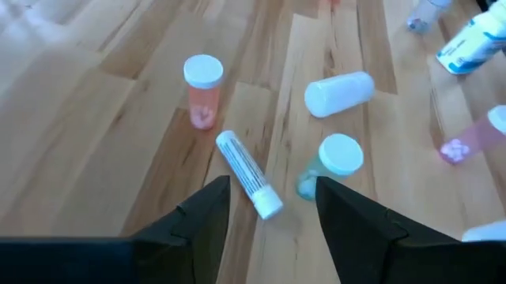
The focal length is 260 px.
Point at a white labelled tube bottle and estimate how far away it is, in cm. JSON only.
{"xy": [261, 192], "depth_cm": 18.5}
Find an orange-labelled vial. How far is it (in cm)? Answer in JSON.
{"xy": [202, 69], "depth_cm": 17.1}
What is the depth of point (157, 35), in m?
0.265
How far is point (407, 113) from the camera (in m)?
0.270
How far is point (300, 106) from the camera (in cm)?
25.0
